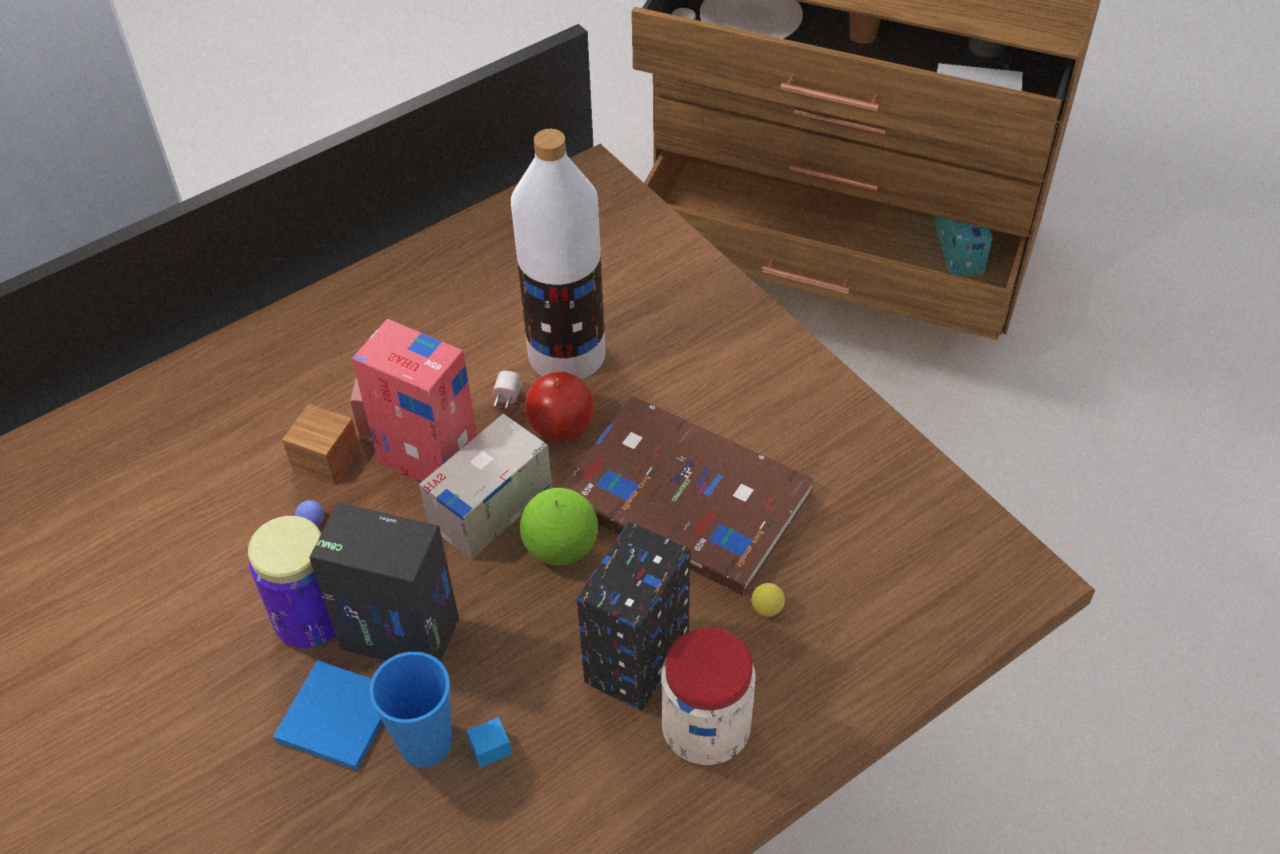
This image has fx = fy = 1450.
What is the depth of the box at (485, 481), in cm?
151.5
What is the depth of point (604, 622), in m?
1.275
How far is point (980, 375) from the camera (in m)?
2.683
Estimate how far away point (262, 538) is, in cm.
134.1
